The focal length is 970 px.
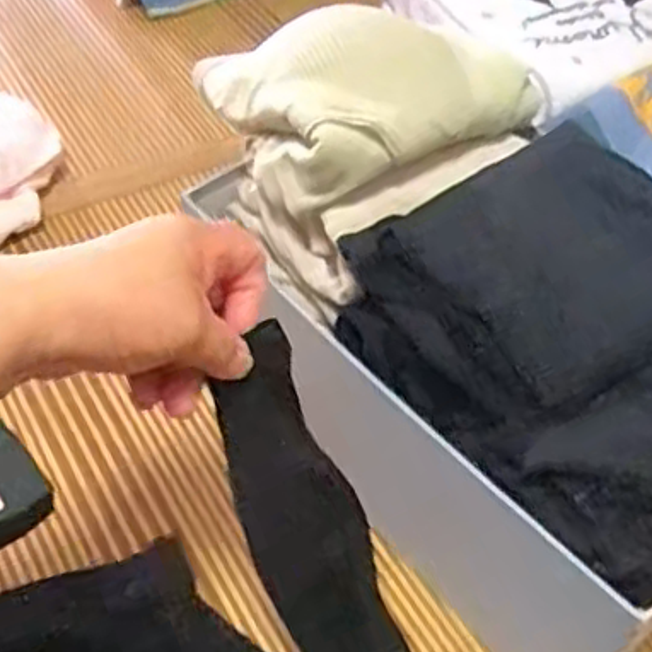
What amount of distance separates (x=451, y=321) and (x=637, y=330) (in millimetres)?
90

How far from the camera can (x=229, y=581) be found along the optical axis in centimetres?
48.5

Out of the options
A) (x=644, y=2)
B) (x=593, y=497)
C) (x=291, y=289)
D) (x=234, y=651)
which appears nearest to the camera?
(x=593, y=497)

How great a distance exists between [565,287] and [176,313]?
0.23 m

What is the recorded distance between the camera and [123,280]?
344 millimetres

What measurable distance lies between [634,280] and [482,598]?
23.5 cm

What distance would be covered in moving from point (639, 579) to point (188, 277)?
0.753 ft

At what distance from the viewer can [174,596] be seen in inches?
19.04

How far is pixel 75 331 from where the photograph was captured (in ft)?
1.10

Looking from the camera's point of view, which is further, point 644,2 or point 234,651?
point 644,2

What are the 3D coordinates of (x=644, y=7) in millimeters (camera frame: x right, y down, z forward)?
(283, -284, 863)

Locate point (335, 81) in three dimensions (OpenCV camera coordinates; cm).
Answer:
(0.5, -13.5, 52.4)

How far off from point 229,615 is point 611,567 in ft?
0.60

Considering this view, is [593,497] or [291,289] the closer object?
[593,497]

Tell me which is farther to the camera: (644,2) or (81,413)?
(644,2)

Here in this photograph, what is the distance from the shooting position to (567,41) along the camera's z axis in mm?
804

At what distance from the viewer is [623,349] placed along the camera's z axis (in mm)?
482

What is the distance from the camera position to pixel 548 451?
44.3 centimetres

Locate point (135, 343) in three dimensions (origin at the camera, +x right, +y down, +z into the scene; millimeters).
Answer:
(-69, 6, 345)

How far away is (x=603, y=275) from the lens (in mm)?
498

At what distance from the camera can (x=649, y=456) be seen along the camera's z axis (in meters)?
0.44

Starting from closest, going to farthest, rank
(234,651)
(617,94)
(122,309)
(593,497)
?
(122,309) → (593,497) → (234,651) → (617,94)

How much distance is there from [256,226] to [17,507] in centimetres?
29.7
